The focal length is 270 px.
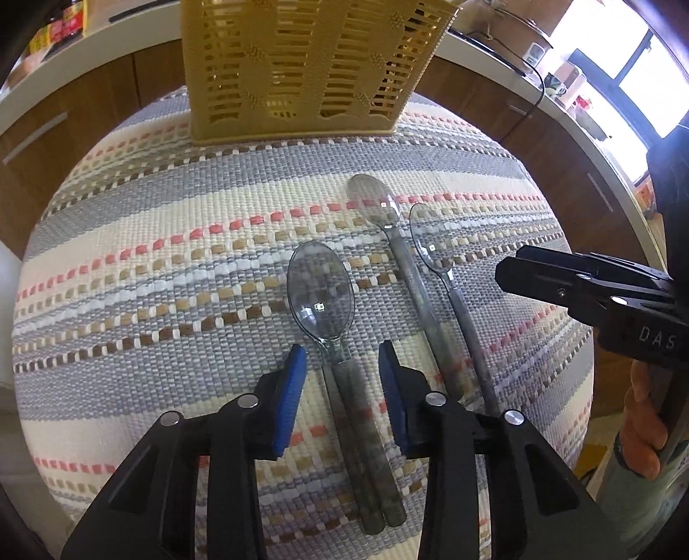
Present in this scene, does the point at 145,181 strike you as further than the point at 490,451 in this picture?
Yes

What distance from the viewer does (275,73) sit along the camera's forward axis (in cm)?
13.0

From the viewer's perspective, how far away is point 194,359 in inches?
4.57

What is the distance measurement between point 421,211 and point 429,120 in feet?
0.520

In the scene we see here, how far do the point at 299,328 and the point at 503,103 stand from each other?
0.677 meters

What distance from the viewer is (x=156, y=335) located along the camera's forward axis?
0.114m

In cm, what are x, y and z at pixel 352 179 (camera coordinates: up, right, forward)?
(7.8, 0.5, 18.4)

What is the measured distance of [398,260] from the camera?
0.543 feet

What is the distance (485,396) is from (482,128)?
2.148ft

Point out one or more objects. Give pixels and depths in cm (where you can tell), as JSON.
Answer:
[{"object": "yellow slotted basket", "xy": [301, 64], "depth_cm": 12.8}, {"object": "clear spoon", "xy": [339, 340]}]

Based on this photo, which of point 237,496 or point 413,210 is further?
point 413,210

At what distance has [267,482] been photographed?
102 millimetres

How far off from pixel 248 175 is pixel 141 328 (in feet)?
0.399

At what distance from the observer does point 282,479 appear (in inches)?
4.10

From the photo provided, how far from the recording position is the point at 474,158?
24.9 centimetres

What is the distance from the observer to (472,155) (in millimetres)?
251

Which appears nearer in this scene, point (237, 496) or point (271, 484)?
point (237, 496)

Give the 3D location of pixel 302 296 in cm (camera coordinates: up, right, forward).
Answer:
(-0.5, -2.1, 13.3)
